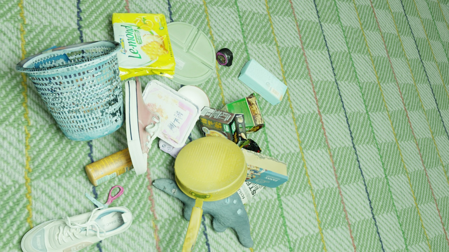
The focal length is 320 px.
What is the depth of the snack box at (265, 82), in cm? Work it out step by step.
Edges: (243, 67), (282, 98)
Real size ≈ 18.1 cm
Size in the image = sqrt((282 - 243)^2 + (98 - 67)^2) = 50 px
Depth = focal length * real size / size in the image = 320 * 18.1 / 50 = 115.8 cm
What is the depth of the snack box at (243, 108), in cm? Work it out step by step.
Edges: (221, 109), (255, 94)
Real size ≈ 11.9 cm
Size in the image = sqrt((255 - 221)^2 + (109 - 94)^2) = 37 px
Depth = focal length * real size / size in the image = 320 * 11.9 / 37 = 102.9 cm
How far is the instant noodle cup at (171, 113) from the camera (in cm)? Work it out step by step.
Edges: (142, 95), (194, 125)
Real size ≈ 17.0 cm
Size in the image = sqrt((194 - 142)^2 + (125 - 95)^2) = 60 px
Depth = focal length * real size / size in the image = 320 * 17.0 / 60 = 90.7 cm
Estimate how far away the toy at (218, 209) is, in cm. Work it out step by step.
Edges: (152, 182), (250, 226)
Real size ≈ 30.3 cm
Size in the image = sqrt((250 - 152)^2 + (226 - 182)^2) = 107 px
Depth = focal length * real size / size in the image = 320 * 30.3 / 107 = 90.6 cm
